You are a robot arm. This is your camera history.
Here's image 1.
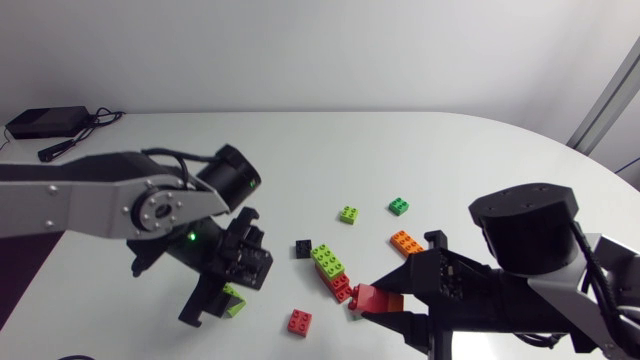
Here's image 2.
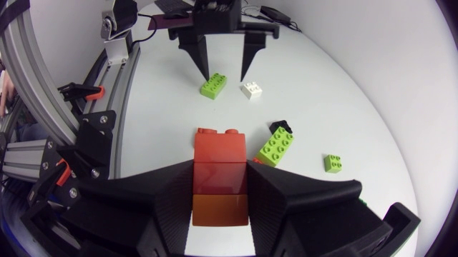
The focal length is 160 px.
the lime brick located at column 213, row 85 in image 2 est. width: 3.7 cm
